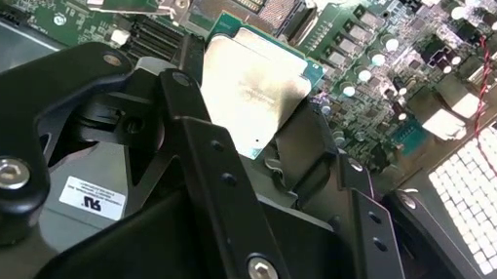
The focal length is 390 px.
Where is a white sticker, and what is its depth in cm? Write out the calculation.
Position in the image: (96, 199)
Edge pixels: (89, 211), (98, 185)
Span in the image = √((98 - 89)² + (211 - 185)²) = 28 px
Real span ≈ 1.4 cm
Distance from the camera = focal length × real span / span in the image = 390 × 1.4 / 28 = 19.5 cm
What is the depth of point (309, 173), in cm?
12.9
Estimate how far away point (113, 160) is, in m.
0.212
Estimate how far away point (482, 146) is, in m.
0.236
